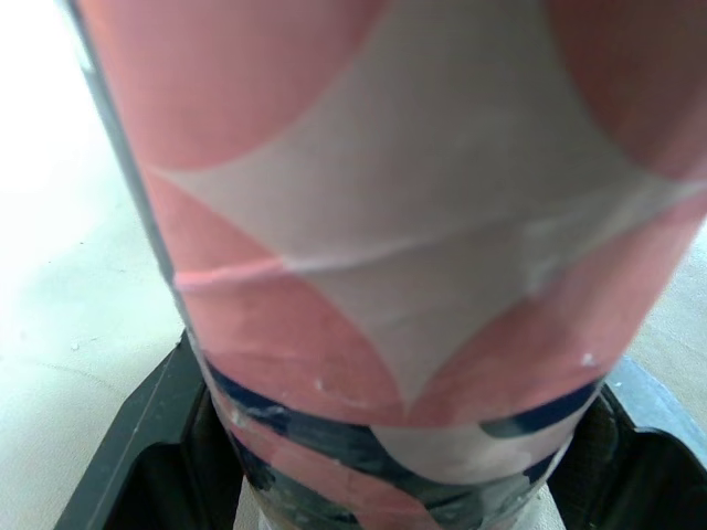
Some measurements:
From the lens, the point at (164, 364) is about 70 mm away.
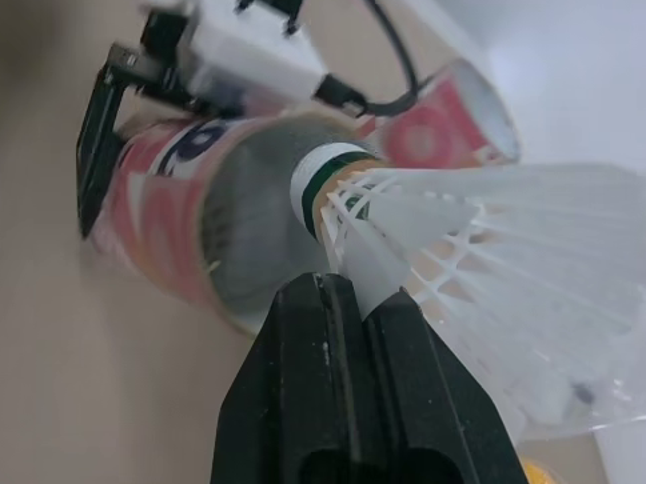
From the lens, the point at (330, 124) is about 164 mm away.
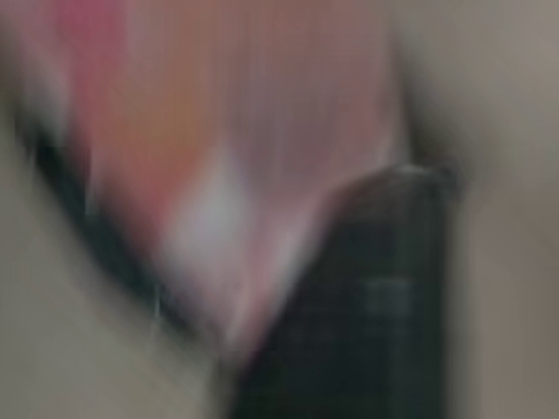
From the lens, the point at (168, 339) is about 226 mm away.
